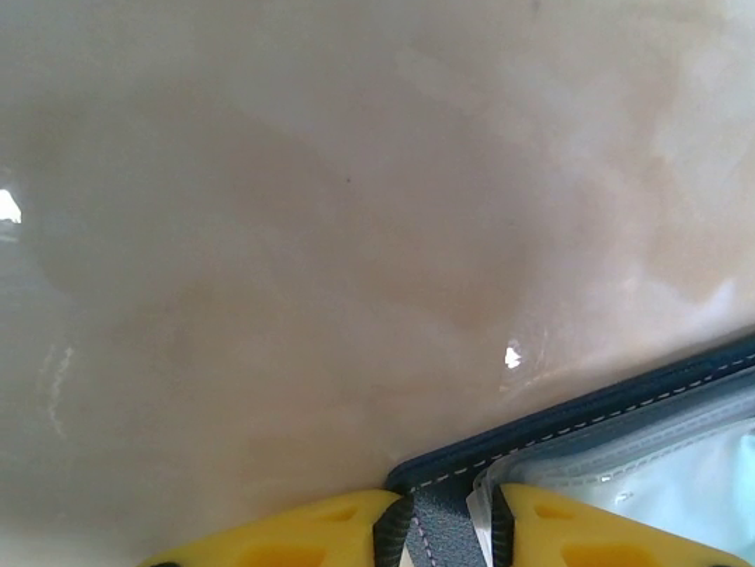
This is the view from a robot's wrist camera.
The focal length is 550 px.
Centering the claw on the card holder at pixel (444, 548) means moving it 0 millimeters to the left and 8 millimeters down.
